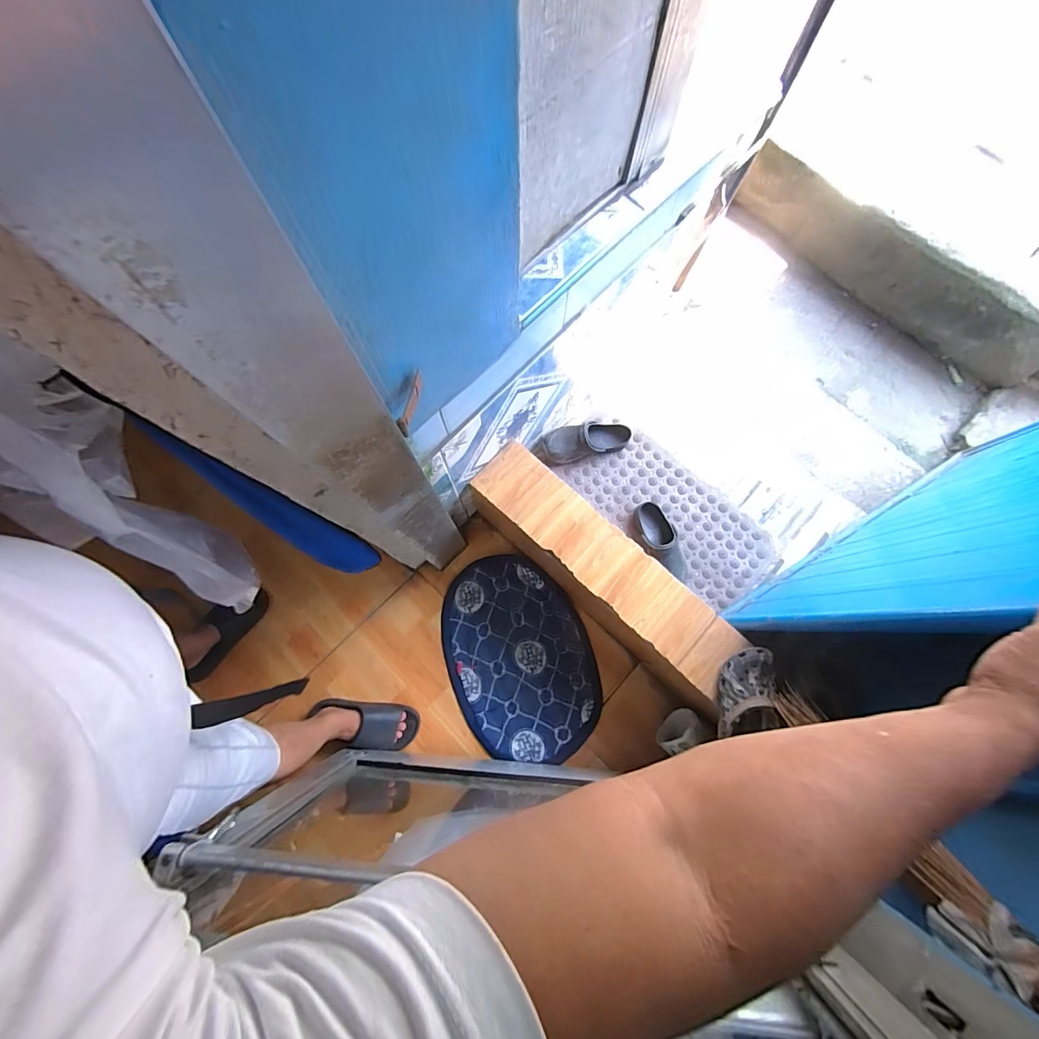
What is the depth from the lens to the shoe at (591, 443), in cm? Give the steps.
Edge pixels: (539, 456), (631, 433)
True size parallel to the image plane: about 27.3 cm
Size in the image = sqrt((631 - 539)^2 + (456 - 433)^2) = 95 px
Focal length: about 460 px
Depth = focal length * true size / size in the image = 460 * 27.3 / 95 = 132.2 cm
